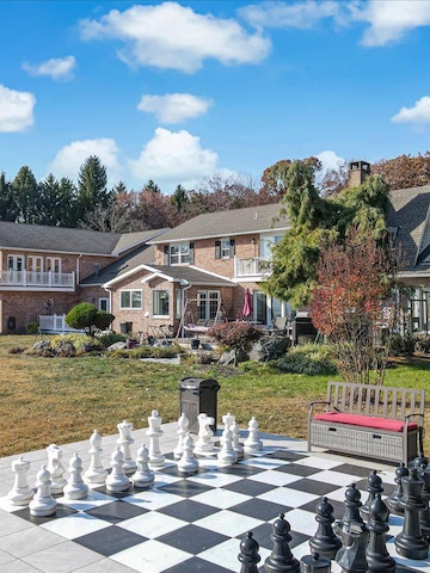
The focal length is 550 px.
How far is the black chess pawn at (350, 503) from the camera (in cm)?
435.9
